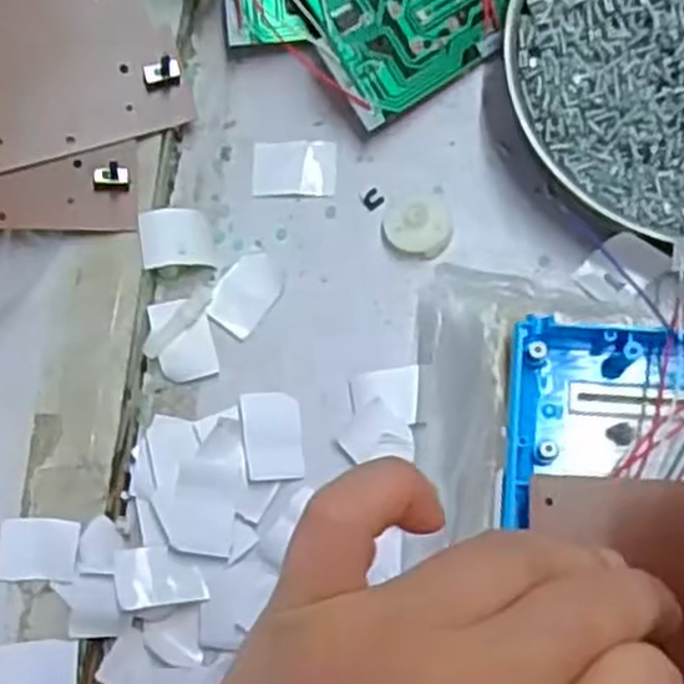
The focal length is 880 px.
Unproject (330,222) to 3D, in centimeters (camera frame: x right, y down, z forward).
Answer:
(-0.4, -4.2, 31.5)

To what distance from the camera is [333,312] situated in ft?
1.009

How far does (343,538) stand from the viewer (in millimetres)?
190

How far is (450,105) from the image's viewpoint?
0.321m

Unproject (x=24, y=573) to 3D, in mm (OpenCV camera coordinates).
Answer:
(-106, 77, 281)

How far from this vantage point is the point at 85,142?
0.307 metres

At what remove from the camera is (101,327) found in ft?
0.983

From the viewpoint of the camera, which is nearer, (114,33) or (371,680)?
(371,680)

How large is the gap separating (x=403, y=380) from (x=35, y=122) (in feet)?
0.509

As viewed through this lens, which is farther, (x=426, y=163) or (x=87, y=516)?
(x=426, y=163)

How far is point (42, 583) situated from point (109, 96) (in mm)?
170

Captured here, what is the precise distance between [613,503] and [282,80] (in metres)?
0.189

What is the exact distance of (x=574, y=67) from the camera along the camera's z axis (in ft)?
0.973

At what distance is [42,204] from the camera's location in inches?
11.86

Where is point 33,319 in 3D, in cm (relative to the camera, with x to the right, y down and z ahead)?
(-10.9, -0.8, 30.4)

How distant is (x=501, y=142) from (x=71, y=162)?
0.150 m

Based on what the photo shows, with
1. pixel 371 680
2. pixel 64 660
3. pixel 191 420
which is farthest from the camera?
pixel 191 420

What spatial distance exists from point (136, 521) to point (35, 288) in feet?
0.297

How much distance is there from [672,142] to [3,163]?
22.1 cm

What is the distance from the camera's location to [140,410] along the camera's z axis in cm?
30.2

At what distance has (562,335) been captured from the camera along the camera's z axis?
0.857 ft

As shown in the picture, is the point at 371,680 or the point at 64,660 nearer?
the point at 371,680

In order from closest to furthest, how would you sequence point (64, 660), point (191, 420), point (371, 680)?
point (371, 680), point (64, 660), point (191, 420)
